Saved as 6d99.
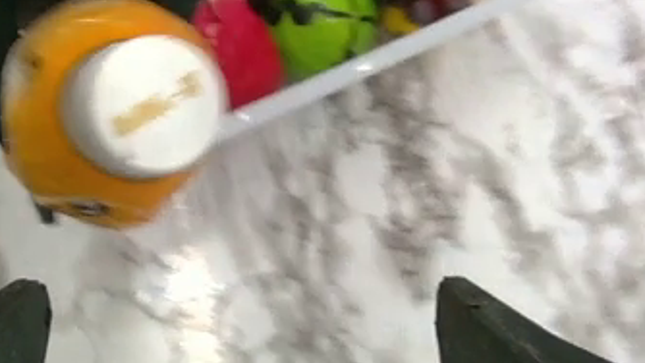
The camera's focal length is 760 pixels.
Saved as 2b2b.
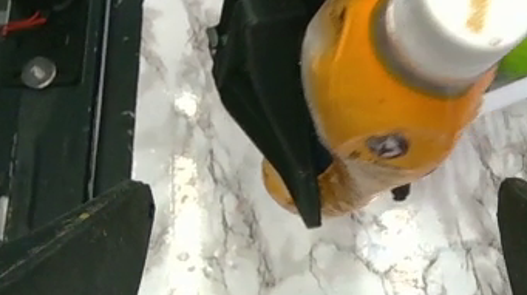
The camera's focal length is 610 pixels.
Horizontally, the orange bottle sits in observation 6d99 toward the left.
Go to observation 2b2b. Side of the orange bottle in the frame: right.
